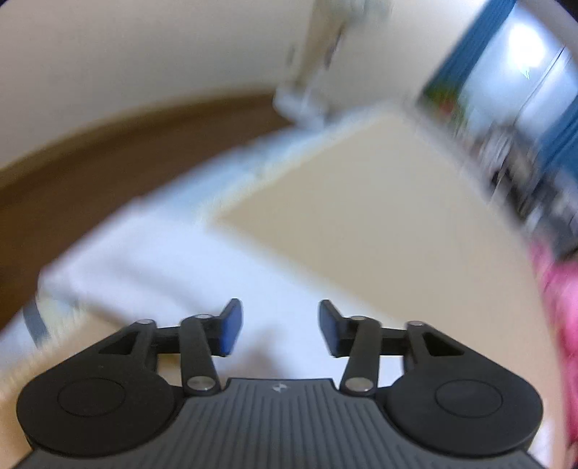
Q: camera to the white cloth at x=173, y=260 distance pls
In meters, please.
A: Approx. 0.166 meters
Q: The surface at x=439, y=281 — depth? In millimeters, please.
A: Approx. 291 millimeters
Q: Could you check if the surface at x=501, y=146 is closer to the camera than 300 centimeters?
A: Yes
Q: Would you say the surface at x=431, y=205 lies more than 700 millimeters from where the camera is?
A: No
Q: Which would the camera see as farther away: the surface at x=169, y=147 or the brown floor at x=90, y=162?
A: The surface at x=169, y=147
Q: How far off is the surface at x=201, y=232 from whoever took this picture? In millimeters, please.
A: Approx. 188 millimeters
